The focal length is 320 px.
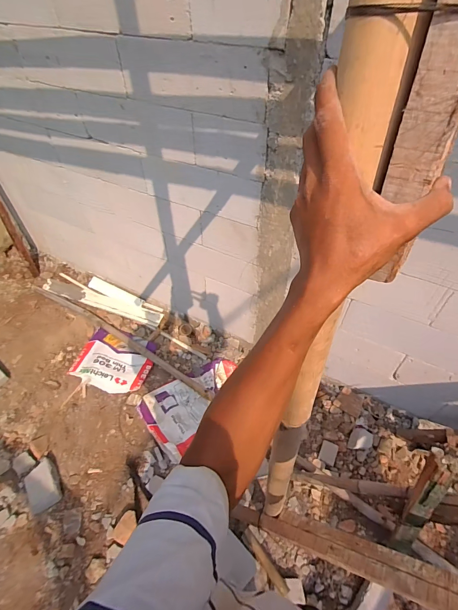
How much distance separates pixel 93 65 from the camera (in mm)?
1306

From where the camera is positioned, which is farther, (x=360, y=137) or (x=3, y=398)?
(x=3, y=398)

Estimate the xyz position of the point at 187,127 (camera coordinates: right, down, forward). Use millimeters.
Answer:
(-161, -689, 1242)

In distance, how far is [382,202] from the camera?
0.817 feet

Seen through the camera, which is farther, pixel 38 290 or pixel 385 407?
pixel 38 290

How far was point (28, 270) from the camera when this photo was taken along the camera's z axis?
243.4cm

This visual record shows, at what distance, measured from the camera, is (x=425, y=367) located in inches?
56.04

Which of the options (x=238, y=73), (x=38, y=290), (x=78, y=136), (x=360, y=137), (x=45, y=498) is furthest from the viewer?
(x=38, y=290)

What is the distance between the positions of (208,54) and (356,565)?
61.96 inches

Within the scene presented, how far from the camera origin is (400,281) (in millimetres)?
1229

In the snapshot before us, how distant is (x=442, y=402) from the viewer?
1.539 metres

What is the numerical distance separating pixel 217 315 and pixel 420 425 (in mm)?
1228

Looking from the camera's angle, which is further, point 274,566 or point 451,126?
point 274,566

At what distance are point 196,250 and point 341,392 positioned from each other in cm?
111.7

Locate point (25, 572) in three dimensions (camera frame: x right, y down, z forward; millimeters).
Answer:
(-798, 1052, 1255)

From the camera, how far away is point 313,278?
266mm

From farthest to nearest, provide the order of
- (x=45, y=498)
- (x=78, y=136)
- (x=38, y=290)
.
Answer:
1. (x=38, y=290)
2. (x=78, y=136)
3. (x=45, y=498)

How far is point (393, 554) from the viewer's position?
839 mm

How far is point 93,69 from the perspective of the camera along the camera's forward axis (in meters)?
1.273

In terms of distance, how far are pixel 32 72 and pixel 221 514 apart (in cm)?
187.9

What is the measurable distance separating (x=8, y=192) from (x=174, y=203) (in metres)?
1.544

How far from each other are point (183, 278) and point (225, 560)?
1363 mm

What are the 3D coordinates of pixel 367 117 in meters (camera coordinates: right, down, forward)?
(0.101, -0.137, 0.233)
